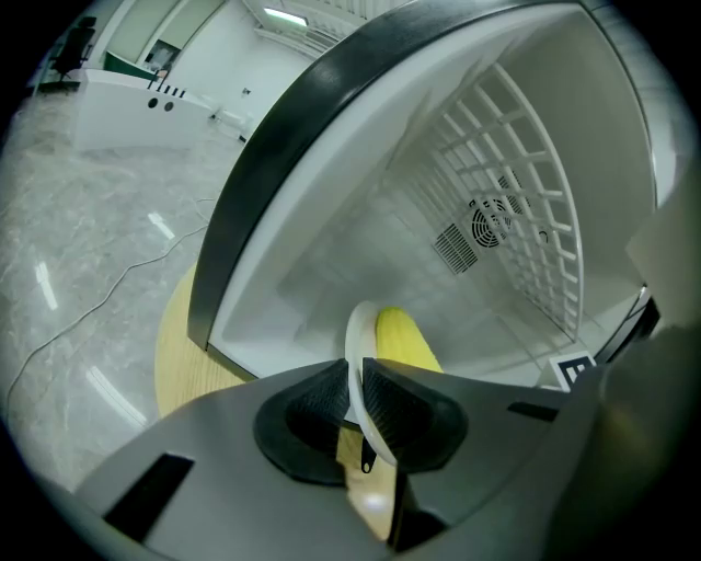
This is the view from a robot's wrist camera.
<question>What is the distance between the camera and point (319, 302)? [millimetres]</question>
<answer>200 mm</answer>
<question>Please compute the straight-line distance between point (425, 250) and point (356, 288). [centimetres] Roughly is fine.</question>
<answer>14 cm</answer>
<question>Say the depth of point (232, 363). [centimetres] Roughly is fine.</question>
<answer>10 cm</answer>
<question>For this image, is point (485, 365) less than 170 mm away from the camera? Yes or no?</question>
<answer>No</answer>
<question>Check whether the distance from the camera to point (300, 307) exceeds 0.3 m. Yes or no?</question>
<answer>No</answer>
